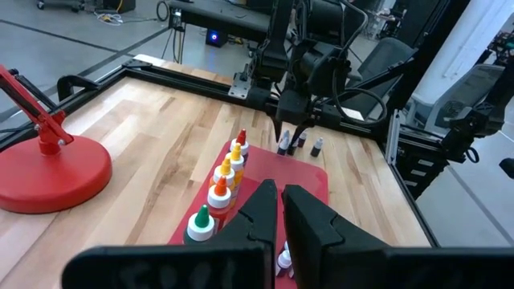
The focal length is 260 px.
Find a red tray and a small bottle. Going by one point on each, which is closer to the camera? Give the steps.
Red tray: at (286, 169), depth: about 53.8 cm
Small bottle: at (198, 232), depth: about 26.3 cm
Compare the depths: 26.3 < 53.8
Closer: small bottle
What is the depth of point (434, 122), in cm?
247.2
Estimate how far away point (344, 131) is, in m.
0.75
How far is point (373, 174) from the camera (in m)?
0.61
